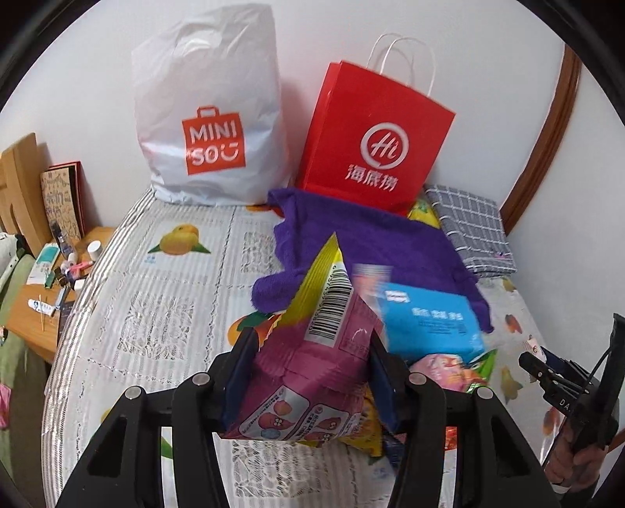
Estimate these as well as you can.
<question>How far away from the viewer does the white Miniso plastic bag at (x=211, y=117) sit (centimetres)? Round it. Digits only.</question>
<answer>25</answer>
<question>At what distance from the camera does the fruit-print tablecloth at (x=164, y=297) appear (centimetres)? Round it. Digits only.</question>
<answer>23</answer>
<question>Is it the case that the blue box at (x=430, y=321) is closer to the camera than the red paper bag at (x=375, y=133)? Reply YES or NO.</question>
<answer>YES.</answer>
<question>How far into the scene is the surface at (x=172, y=378), counting from the camera (centimetres)? Round it. Digits only.</question>
<answer>17</answer>
<question>Has the purple towel at (x=371, y=242) got more than 90 centimetres of space between it and the camera? Reply YES or NO.</question>
<answer>NO.</answer>
